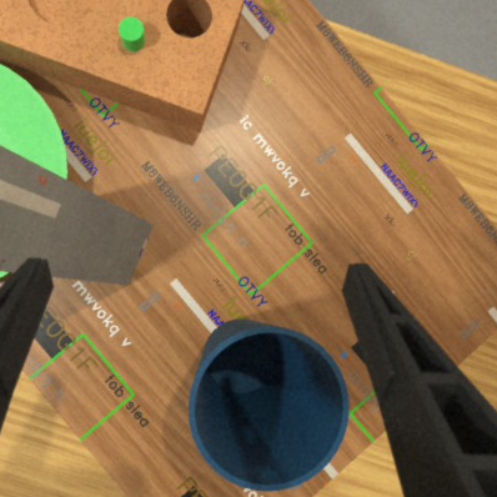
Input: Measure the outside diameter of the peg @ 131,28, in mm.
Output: 14
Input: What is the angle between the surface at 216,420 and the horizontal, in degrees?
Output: 84
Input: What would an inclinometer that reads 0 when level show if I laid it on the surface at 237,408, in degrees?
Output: 84
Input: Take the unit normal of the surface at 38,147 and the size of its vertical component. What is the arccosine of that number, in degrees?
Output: 34
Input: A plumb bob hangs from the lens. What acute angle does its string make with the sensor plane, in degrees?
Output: 82
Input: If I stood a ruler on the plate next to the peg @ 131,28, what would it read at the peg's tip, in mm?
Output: 15
